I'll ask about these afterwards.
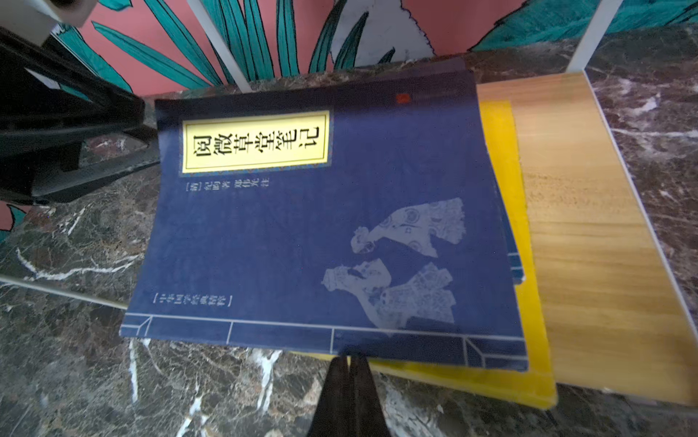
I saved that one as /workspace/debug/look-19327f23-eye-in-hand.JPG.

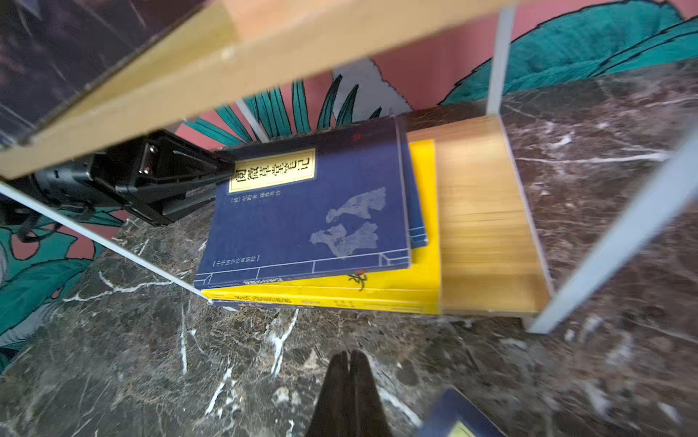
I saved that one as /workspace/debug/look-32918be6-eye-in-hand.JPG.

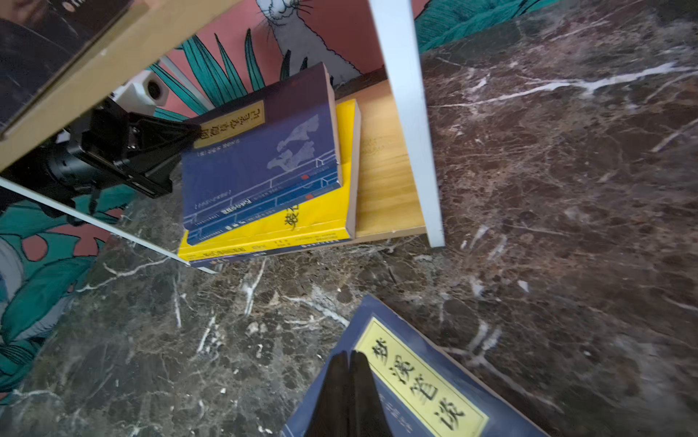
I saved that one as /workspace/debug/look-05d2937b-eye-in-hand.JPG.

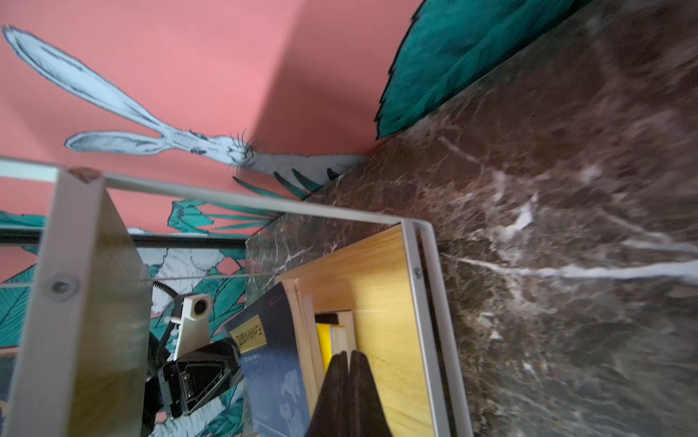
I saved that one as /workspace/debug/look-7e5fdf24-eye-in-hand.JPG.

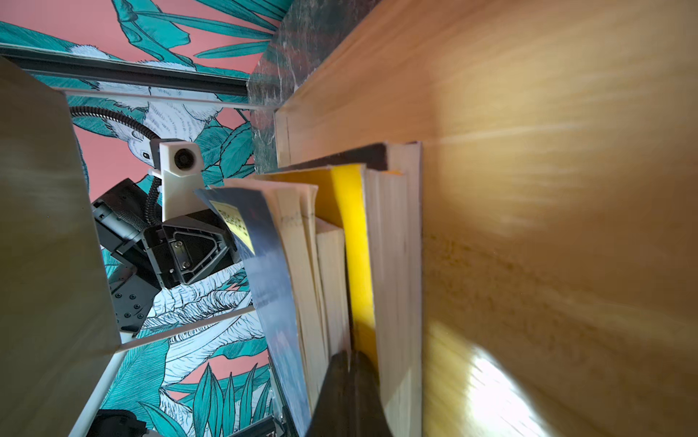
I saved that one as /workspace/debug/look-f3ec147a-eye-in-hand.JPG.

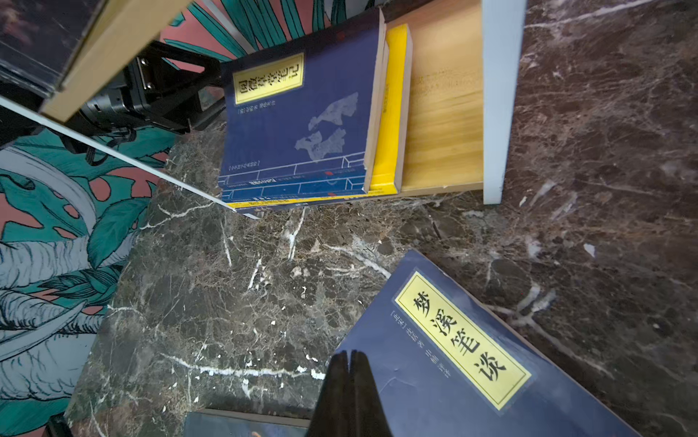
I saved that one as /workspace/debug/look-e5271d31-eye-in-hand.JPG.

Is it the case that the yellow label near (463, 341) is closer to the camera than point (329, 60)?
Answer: yes
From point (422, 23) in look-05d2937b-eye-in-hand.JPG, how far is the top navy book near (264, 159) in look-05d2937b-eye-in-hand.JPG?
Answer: Somewhere around 295 mm.
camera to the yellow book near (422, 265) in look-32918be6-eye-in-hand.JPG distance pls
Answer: About 166 mm from the camera.
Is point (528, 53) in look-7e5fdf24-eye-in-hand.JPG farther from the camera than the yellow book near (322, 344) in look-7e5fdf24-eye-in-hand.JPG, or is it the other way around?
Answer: The yellow book near (322, 344) in look-7e5fdf24-eye-in-hand.JPG, it's more distant.
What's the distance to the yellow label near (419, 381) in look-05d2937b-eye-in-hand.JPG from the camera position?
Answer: Its depth is about 171 mm.
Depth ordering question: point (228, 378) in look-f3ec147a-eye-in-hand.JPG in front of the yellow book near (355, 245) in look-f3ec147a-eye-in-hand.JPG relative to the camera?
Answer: no
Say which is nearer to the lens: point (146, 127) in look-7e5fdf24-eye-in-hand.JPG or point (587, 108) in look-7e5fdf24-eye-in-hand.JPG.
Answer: Point (587, 108) in look-7e5fdf24-eye-in-hand.JPG is closest.
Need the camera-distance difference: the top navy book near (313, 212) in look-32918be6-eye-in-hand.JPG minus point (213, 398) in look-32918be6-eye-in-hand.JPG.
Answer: Estimated -36 mm.
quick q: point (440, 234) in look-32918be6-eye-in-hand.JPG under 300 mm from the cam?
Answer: yes
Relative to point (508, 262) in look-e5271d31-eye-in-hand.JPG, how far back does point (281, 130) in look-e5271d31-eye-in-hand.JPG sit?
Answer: That's about 49 mm.
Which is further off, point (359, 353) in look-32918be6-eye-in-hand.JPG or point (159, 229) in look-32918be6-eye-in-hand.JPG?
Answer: Point (159, 229) in look-32918be6-eye-in-hand.JPG is the more distant one.
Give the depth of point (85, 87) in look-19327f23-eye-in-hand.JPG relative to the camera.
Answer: About 123 mm from the camera.
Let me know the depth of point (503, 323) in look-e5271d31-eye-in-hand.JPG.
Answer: It's about 166 mm away.
